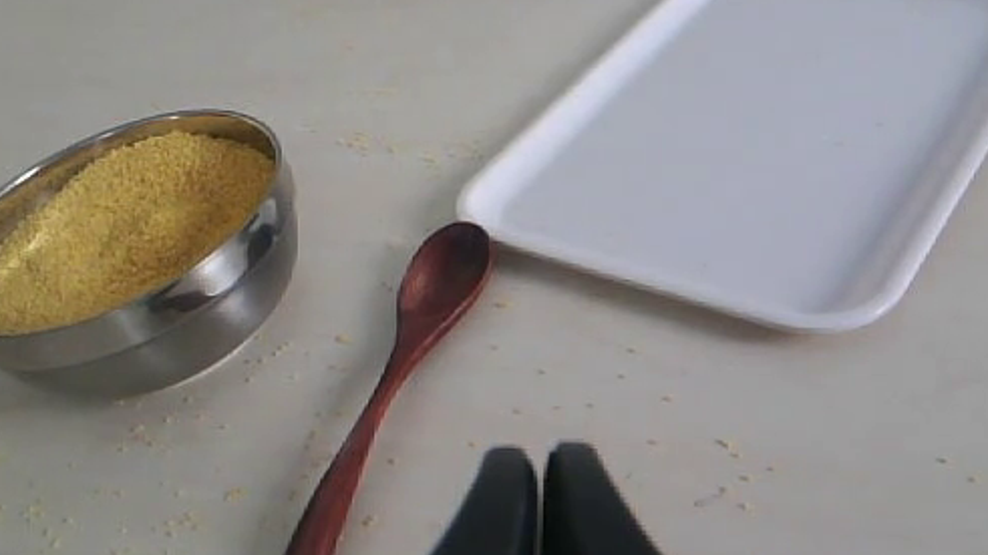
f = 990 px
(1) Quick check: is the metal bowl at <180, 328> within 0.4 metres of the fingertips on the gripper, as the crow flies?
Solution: yes
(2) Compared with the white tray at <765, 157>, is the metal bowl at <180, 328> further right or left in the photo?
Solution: left
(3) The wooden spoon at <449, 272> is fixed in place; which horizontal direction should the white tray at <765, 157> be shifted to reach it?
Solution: left
